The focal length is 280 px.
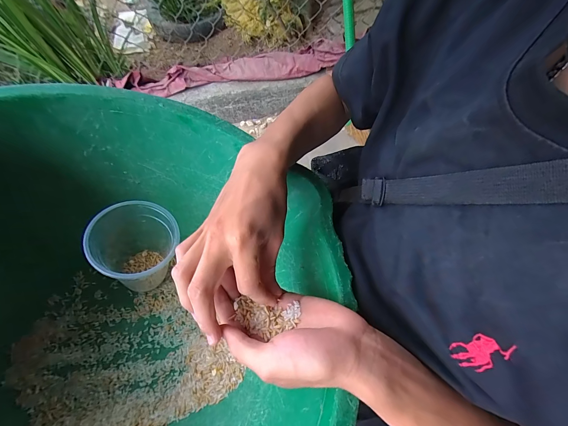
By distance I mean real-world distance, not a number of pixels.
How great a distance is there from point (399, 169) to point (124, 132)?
1.048 feet

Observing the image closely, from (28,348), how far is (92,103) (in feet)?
0.970

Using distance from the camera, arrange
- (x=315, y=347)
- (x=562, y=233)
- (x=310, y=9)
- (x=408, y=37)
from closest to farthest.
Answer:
(x=562, y=233) < (x=315, y=347) < (x=408, y=37) < (x=310, y=9)

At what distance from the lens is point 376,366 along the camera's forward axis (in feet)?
0.685

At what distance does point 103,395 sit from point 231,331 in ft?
0.738

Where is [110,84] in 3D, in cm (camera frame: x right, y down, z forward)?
(-66.4, -49.1, 105.6)

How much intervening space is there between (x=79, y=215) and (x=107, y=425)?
0.849 ft

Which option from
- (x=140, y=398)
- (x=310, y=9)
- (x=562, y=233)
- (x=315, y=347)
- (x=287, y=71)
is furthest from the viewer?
(x=310, y=9)

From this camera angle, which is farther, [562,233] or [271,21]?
[271,21]

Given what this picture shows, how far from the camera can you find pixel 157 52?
4.648ft

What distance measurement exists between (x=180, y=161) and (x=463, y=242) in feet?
1.099

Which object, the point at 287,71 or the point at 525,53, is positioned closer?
the point at 525,53

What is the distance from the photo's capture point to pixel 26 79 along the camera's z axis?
1.089m

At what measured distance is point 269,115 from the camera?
3.873 feet

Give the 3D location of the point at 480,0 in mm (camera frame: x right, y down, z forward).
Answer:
(133, -144, 187)

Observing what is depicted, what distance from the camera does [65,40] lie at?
3.062 ft

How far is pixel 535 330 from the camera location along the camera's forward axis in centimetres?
15.5

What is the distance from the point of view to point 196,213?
421 mm

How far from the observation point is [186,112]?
328 millimetres

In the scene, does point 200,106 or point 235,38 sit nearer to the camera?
point 200,106

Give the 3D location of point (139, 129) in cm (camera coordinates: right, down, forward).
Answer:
(-17.8, -10.3, 34.1)

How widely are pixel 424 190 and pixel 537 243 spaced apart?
8.2 cm

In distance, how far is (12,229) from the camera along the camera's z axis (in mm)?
338
